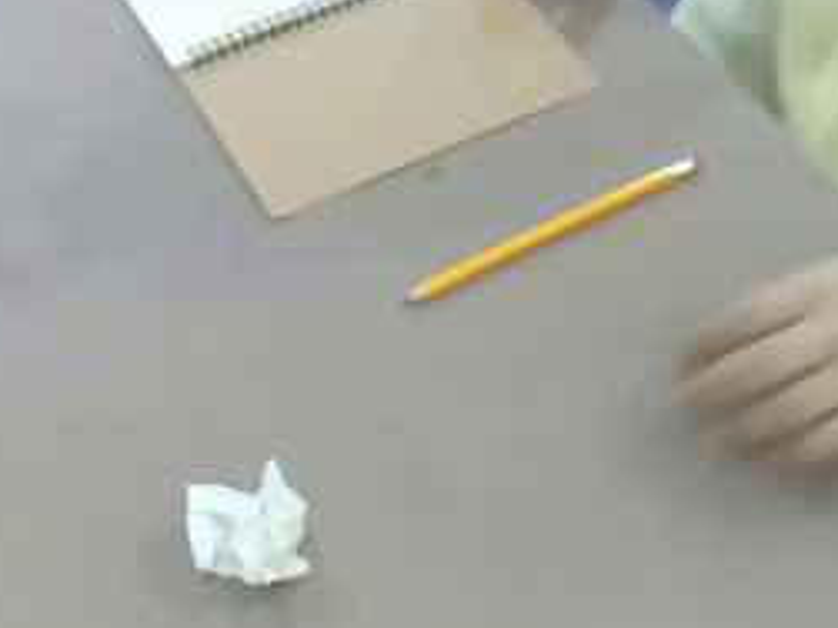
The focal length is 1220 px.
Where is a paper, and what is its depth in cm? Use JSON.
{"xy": [255, 522], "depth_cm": 51.1}
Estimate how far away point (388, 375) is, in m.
0.57
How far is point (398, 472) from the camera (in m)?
0.54
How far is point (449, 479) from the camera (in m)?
0.54
